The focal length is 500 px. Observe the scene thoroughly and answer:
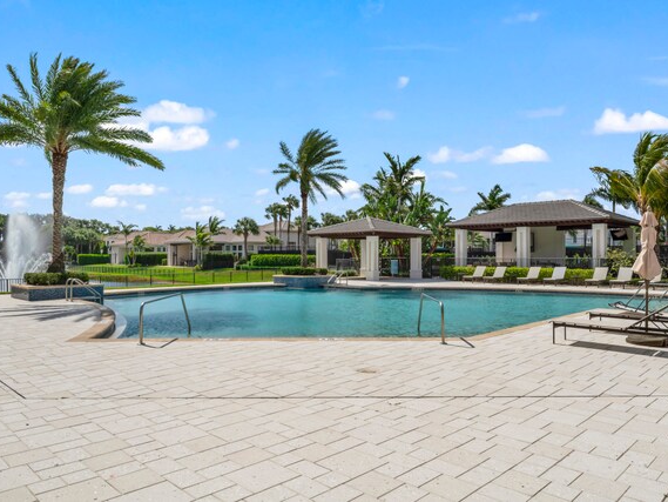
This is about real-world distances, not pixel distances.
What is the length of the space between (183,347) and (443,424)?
5.26 meters

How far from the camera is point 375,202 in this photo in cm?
4134

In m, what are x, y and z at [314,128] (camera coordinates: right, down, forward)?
(-1.16, -7.14, 29.02)

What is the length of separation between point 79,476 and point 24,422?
5.25 feet

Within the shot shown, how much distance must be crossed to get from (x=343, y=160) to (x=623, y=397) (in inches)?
1026

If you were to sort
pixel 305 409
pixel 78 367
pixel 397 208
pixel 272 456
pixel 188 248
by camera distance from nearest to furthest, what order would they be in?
pixel 272 456 < pixel 305 409 < pixel 78 367 < pixel 397 208 < pixel 188 248

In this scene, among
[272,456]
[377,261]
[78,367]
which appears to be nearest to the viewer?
[272,456]

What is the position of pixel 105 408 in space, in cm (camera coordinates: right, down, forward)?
(-233, 160, 510)

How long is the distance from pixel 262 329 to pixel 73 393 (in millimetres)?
7009

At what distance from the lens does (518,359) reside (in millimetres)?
7322

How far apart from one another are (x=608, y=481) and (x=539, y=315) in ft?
41.2

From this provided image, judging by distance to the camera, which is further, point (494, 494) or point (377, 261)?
point (377, 261)

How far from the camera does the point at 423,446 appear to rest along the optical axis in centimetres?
404

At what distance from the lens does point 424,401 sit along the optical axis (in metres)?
5.26

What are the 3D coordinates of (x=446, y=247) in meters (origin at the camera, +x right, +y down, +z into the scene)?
(13.98, -0.44, 61.14)

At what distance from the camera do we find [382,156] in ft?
134

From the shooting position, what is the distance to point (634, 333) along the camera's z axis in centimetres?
788

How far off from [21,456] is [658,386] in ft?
21.4

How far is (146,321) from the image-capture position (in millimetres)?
14187

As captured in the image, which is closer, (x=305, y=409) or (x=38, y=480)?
(x=38, y=480)

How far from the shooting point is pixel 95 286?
17.9m

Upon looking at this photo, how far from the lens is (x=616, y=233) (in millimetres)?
28014
